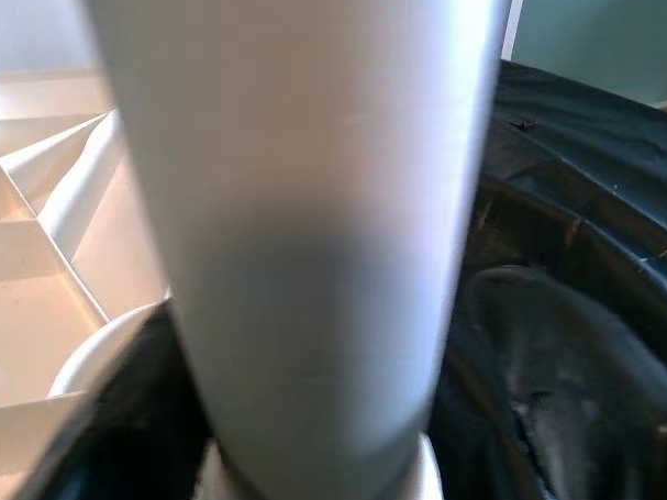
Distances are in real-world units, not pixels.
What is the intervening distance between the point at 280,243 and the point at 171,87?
0.021 m

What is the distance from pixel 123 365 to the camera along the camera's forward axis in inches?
2.46

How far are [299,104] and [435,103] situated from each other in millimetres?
16

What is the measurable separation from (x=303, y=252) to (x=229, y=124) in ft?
0.055

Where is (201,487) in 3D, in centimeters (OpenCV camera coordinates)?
(-1.9, 3.3, 6.2)

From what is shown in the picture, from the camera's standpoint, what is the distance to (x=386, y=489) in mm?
62

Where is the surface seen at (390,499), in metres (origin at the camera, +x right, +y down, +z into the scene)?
(0.008, 0.035, 0.062)

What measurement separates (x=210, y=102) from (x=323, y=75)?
1.3 centimetres

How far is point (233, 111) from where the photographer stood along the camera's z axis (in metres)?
0.048

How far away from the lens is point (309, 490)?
6.1 cm

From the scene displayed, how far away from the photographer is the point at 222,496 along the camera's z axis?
0.063 metres

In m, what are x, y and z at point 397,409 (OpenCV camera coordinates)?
(0.008, 0.020, 0.057)

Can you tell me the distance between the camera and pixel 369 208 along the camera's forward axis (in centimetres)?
5.1

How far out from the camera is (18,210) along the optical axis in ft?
0.889

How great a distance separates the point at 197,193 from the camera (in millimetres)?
54

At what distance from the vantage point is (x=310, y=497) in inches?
2.43

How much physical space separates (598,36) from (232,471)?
1.000m
